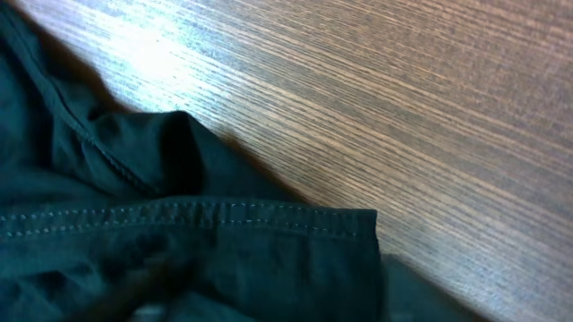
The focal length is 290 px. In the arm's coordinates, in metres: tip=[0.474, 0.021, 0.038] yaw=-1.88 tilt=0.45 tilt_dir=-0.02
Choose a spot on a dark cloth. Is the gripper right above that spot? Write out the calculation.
Dark cloth: pixel (132, 196)
Spot straight below the gripper: (290, 247)
Error right in the image ≈ -0.065 m
Error up in the image ≈ 0.019 m
Image right, in the arm's axes = (cos(yaw), sin(yaw)) = (cos(-1.88), sin(-1.88)) = (-0.304, -0.953)
Image up, in the arm's axes = (-sin(yaw), cos(yaw)) = (0.953, -0.304)
Move = error right * image right + error up * image up = -0.065 * (-0.304, -0.953) + 0.019 * (0.953, -0.304) = (0.038, 0.056) m
New position = tip + move = (0.474, 0.021) + (0.038, 0.056) = (0.512, 0.077) m
Distance to move = sqrt(0.038^2 + 0.056^2) = 0.068 m
Lined up (within 0.02 m)? 0.068 >= 0.02, so no
